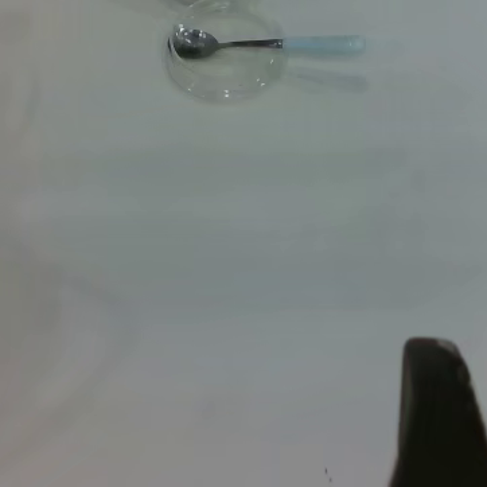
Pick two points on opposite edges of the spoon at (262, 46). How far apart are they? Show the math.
Physical span ~ 13.5 cm
Endpoints: (172, 41), (359, 52)
Span in pixels = sqrt((359 - 172)**2 + (52 - 41)**2) = 187 px
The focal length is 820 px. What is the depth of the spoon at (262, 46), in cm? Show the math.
Distance from the camera = focal length * physical span / span in pixels = 820 * 13.5 / 187 = 59.2 cm
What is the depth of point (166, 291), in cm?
50.0
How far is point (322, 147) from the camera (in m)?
0.55
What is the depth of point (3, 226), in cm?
52.7
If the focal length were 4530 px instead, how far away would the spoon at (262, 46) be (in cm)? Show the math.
Distance from the camera = focal length * physical span / span in pixels = 4530 * 13.5 / 187 = 327.0 cm
